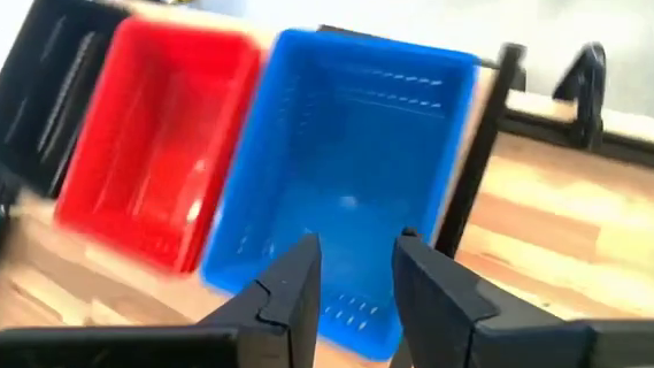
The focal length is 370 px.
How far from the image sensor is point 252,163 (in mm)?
225

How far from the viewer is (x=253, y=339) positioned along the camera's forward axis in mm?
38

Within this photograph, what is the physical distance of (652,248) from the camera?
326 millimetres

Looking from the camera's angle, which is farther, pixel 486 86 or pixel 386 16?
pixel 386 16

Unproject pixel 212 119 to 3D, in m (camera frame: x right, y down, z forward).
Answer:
(-0.094, -0.053, 0.302)

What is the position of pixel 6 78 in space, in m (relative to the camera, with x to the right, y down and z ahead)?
(-0.293, -0.096, 0.332)

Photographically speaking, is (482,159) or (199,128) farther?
(199,128)

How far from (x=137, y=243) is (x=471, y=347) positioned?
0.248 m

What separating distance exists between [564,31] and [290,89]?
49.97 inches

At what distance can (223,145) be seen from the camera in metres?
0.230

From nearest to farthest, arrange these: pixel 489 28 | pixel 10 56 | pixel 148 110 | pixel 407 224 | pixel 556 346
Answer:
pixel 556 346
pixel 407 224
pixel 148 110
pixel 10 56
pixel 489 28

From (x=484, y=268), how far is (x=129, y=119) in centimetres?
34.4

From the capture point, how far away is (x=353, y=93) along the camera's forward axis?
0.255 metres

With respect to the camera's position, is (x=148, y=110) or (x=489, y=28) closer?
(x=148, y=110)

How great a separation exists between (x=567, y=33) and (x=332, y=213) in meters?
1.264

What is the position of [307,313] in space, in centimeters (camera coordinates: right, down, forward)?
(-0.4, 2.6, 7.6)

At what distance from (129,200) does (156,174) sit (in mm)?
31

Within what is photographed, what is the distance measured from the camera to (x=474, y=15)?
1253 mm

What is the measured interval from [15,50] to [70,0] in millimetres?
67

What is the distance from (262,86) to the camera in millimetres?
222

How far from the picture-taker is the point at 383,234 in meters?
0.248

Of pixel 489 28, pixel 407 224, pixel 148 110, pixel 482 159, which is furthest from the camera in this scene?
pixel 489 28

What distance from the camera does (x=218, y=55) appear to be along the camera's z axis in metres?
0.266
